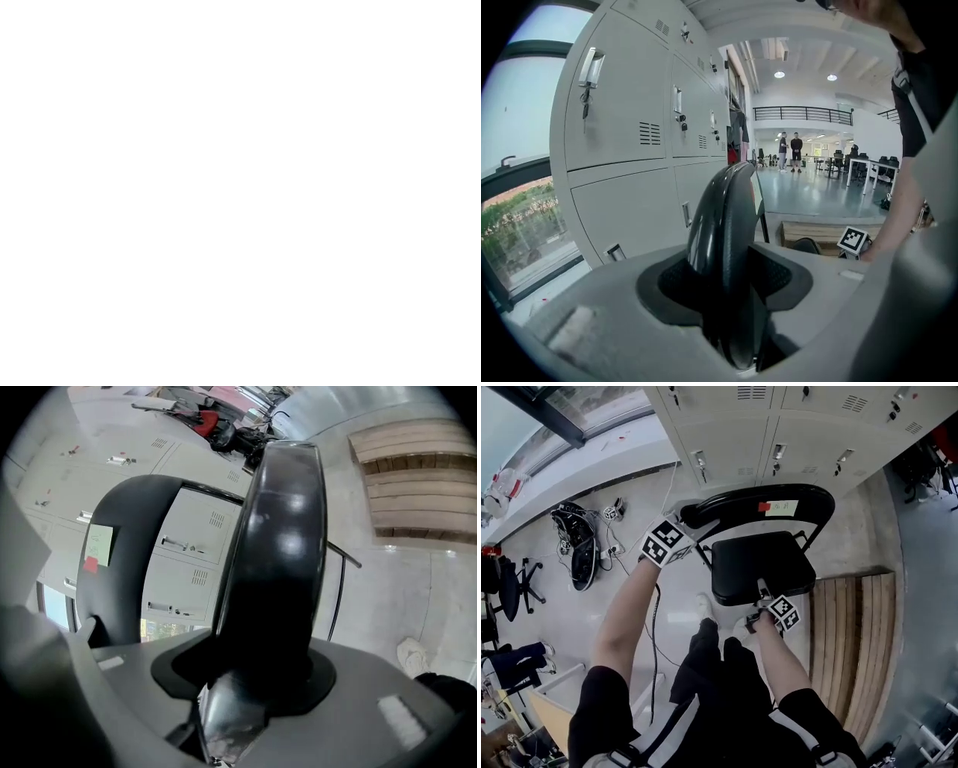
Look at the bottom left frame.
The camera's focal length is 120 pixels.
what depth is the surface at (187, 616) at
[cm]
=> 52.4 centimetres.
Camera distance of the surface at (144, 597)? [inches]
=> 16.6 inches.
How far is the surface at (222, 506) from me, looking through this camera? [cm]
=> 52.9 centimetres.
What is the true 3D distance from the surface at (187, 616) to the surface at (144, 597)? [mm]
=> 209 millimetres.
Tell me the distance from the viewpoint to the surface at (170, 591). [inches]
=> 18.6 inches.
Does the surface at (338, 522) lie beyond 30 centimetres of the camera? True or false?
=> True.
